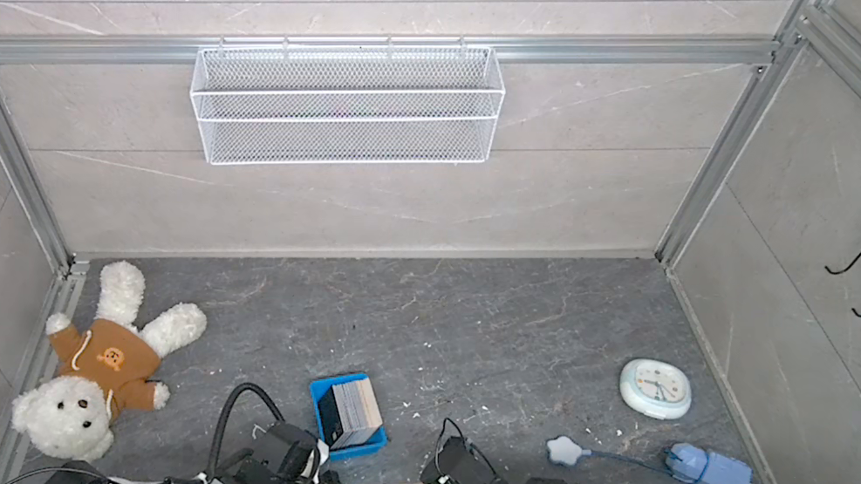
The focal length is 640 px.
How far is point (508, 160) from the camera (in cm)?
110.1
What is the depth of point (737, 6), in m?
0.909
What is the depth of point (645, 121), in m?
1.050
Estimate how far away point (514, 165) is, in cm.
110.9
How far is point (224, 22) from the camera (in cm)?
91.8
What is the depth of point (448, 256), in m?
1.249
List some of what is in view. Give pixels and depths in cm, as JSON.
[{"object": "white teddy bear brown shirt", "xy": [106, 364], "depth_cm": 97.4}]
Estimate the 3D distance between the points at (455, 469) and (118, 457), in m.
0.540
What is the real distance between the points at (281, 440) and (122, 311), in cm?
44.5
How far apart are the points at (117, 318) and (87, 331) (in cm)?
5.6
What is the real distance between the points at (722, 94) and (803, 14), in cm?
14.9
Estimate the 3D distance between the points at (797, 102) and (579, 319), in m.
0.456
